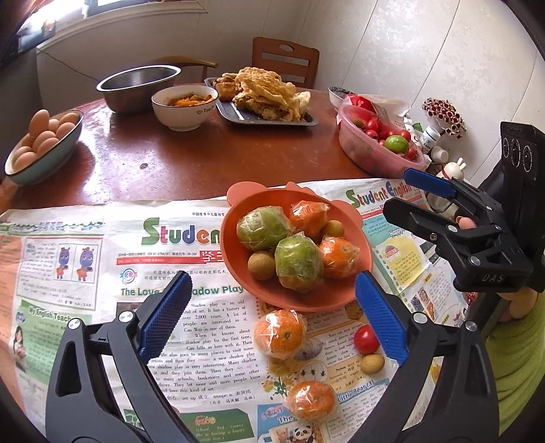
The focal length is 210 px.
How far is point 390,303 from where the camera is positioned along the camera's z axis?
0.08 m

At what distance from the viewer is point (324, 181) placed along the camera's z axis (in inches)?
11.96

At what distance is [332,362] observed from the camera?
155 mm

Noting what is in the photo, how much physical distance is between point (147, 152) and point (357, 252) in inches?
12.13

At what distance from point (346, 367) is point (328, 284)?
0.09 m

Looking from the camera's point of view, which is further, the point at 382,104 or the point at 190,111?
the point at 382,104

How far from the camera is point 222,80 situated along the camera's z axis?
422 millimetres

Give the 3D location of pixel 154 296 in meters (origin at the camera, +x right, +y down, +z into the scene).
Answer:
(-0.055, 0.037, 0.082)

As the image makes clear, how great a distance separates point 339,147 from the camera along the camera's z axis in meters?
0.40

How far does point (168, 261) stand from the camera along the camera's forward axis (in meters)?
0.17

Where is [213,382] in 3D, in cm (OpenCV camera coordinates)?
(-4.6, 12.9, 12.3)

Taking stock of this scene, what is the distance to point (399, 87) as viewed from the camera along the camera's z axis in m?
0.67

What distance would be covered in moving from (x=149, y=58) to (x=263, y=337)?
120.4cm

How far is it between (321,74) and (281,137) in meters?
0.97

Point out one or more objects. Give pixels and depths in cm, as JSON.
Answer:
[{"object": "orange bowl", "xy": [238, 259], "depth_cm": 18.2}, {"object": "table", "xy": [204, 153], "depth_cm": 28.6}, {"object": "newspaper", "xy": [102, 273], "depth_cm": 14.6}]

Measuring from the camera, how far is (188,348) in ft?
0.44

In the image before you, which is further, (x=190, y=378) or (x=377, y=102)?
(x=377, y=102)

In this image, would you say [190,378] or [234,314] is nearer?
[190,378]
